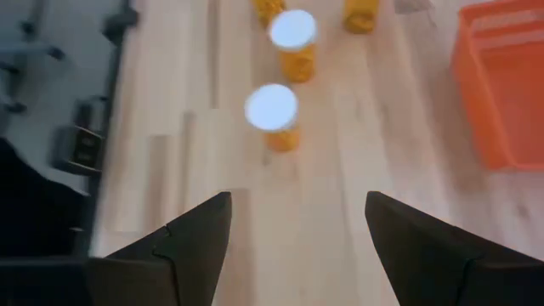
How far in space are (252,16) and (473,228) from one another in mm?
344

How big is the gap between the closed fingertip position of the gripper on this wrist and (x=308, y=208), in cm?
16.5

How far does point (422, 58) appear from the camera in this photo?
0.975 feet

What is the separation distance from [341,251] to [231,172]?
135 mm

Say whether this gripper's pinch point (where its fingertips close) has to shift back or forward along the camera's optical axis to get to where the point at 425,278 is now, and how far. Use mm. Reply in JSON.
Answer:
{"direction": "back", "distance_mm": 39}

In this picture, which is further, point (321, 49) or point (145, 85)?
point (145, 85)

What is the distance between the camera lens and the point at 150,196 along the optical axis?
0.306 m

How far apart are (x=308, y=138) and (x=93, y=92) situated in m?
0.295

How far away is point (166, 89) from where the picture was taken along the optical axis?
0.352m

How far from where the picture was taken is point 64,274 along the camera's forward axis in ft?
0.115

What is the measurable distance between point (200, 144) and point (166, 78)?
113 millimetres

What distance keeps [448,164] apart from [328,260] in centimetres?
14.4

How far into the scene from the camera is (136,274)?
4.7 centimetres

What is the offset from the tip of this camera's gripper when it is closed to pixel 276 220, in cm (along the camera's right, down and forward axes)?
(-0.7, 4.6, 16.2)

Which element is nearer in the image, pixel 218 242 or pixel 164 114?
pixel 218 242

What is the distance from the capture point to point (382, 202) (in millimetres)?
92

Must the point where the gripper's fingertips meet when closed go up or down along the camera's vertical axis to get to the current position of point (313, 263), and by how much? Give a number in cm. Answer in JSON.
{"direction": "down", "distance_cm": 8.1}

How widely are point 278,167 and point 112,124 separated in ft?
0.739

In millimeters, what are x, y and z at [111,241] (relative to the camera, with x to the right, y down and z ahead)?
(-175, 95, 297)

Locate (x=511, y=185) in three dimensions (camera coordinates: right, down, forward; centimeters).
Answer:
(21.1, 2.8, 24.1)

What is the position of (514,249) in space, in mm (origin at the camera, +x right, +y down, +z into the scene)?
(200, 79, 226)

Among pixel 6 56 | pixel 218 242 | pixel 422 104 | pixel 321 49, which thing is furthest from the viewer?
pixel 6 56

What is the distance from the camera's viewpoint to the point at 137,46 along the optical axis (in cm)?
38.9

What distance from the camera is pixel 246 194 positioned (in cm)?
28.6

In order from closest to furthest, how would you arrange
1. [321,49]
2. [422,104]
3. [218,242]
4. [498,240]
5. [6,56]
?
[218,242] < [498,240] < [422,104] < [321,49] < [6,56]

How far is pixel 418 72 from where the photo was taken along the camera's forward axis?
29.3 cm

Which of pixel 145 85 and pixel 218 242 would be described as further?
pixel 145 85
